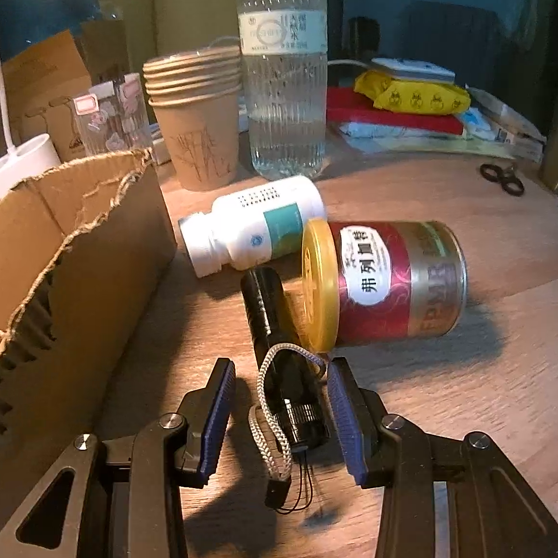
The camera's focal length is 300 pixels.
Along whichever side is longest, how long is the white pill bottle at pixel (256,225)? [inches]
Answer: 2.9 in.
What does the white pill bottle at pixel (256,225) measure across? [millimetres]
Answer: 39 mm.
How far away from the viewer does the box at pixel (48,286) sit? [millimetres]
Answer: 74 mm.
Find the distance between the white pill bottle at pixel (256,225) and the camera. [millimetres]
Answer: 144 mm.
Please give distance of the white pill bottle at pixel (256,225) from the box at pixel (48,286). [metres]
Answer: 0.099 m.
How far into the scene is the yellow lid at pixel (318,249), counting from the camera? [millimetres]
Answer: 102 mm.
